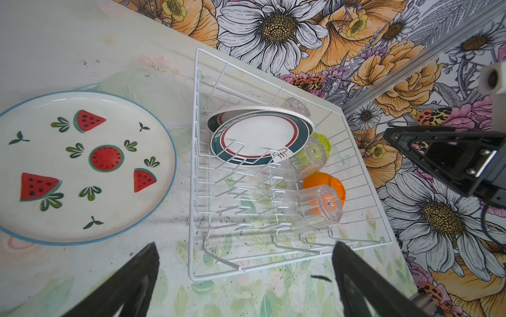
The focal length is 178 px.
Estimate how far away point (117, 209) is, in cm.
23.9
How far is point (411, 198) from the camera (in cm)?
67.3
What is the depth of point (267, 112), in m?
0.262
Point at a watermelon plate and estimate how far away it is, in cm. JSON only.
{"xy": [82, 164], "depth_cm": 24.0}
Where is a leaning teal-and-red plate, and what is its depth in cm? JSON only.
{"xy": [260, 140], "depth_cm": 33.1}
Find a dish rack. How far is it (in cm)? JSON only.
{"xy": [241, 198], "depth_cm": 37.2}
